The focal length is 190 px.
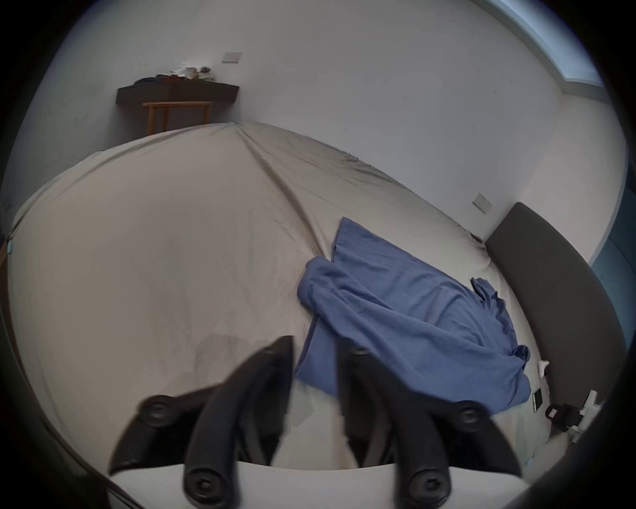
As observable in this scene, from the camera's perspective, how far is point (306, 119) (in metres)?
1.05

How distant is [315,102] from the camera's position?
0.96 metres

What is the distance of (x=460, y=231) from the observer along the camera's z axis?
986mm

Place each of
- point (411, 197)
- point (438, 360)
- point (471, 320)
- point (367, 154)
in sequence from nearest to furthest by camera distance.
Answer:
point (438, 360) → point (471, 320) → point (411, 197) → point (367, 154)

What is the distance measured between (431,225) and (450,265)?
289 millimetres

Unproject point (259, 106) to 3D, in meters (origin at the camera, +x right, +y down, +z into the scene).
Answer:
(-0.421, -1.064, 1.035)

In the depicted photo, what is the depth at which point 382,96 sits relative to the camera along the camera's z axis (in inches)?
33.30

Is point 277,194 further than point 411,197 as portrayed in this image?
No

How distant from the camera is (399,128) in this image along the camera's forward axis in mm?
940

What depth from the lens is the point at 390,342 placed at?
20.9 cm

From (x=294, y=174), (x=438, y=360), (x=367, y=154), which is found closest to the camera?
(x=438, y=360)

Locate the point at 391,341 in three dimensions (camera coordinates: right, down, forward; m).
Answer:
(0.093, 0.109, 0.211)

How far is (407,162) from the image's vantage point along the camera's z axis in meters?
1.05

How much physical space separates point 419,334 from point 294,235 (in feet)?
0.80

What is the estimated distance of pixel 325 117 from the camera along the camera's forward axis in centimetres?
101.2

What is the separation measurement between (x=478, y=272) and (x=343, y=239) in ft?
2.20

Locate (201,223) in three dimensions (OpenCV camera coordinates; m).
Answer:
(-0.175, -0.047, 0.245)

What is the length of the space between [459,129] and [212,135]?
1.40m

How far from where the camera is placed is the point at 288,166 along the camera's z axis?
546 mm

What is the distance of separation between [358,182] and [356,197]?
0.18 metres

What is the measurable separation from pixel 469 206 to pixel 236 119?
1875 mm

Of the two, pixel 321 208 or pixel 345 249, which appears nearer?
pixel 345 249
